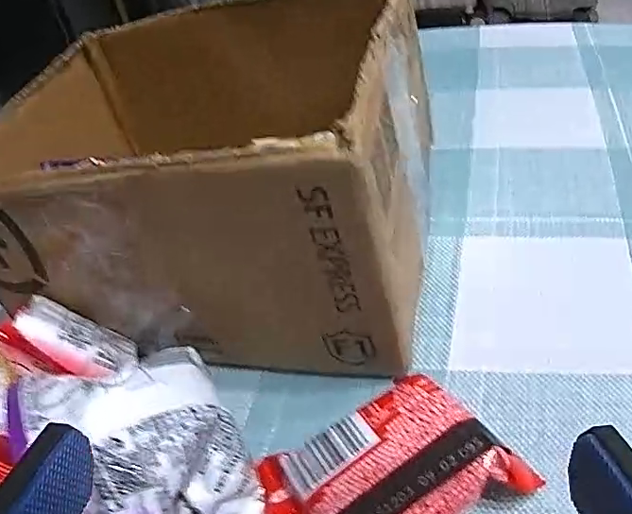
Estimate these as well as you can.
Q1. Camera-to-spot at <454, 511> range? Roughly is fine.
A1. Roughly 138 millimeters

Q2. So how far away from us is the spot at <592, 344> in this picture? Roughly is fine.
A2. Roughly 185 millimeters

Q3. Need to know how much deeper the spot at <199, 261> is than the spot at <135, 439>. Roughly is fine.
A3. Roughly 34 millimeters

Q4. Compute the depth of the spot at <16, 422> in camera coordinates. Roughly is fine.
A4. Roughly 146 millimeters

Q5. Please determine whether the spot at <61, 74> is closer to the camera than the spot at <17, 392>. Answer yes or no.
A5. No

Q6. How far is the spot at <135, 439> away from the spot at <199, 261>? Roughly is fine.
A6. Roughly 58 millimeters

